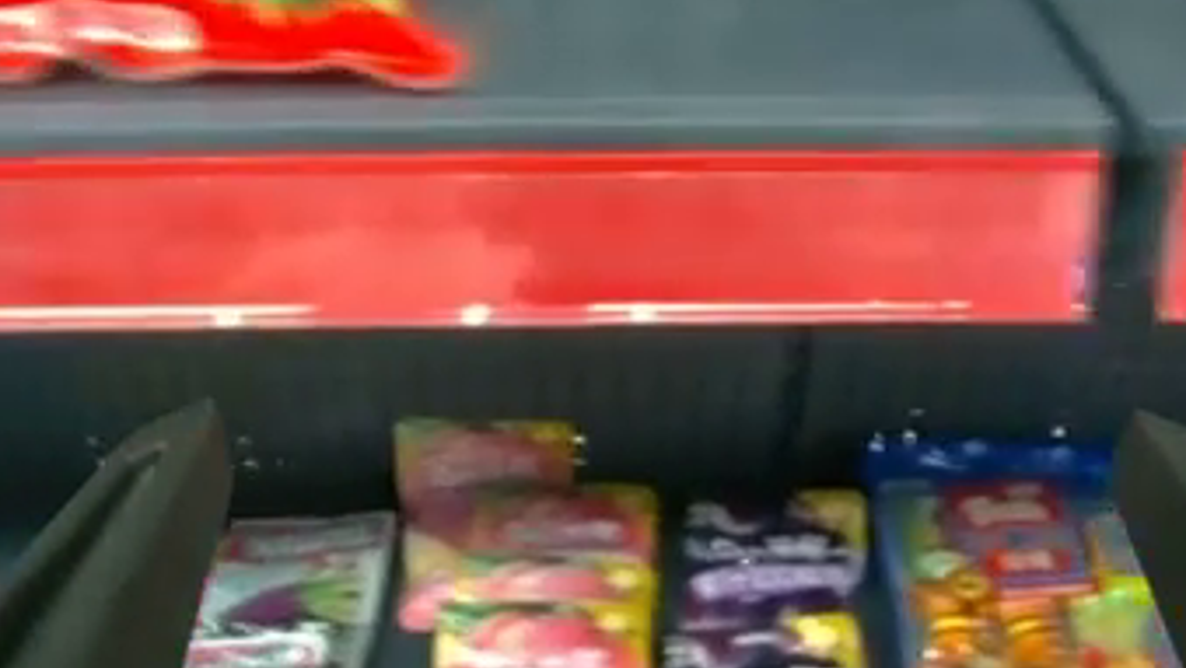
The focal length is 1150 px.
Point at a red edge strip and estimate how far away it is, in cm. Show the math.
Location: (435, 236)
Edges: (287, 154), (289, 325)
Apparent size = √((289 − 287)² + (325 − 154)²) = 171 px
Actual size ≈ 4.2 cm
Distance = focal length × actual size / apparent size = 1150 × 4.2 / 171 = 28.2 cm
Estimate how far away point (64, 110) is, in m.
0.281
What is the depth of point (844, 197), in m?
0.284
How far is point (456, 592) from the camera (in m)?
0.647
